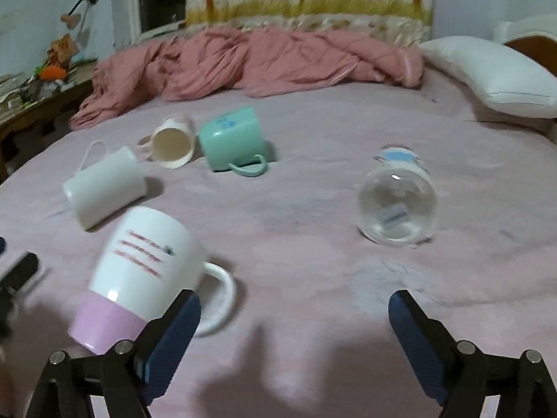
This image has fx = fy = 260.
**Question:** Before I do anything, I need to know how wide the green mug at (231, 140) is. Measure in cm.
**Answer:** 9.1

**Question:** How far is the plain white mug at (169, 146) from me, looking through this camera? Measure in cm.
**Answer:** 42.5

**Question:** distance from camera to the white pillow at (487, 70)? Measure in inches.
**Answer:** 19.2

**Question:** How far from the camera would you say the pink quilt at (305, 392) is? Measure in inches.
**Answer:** 5.3

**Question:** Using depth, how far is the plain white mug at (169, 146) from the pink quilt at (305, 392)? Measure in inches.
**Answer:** 17.3

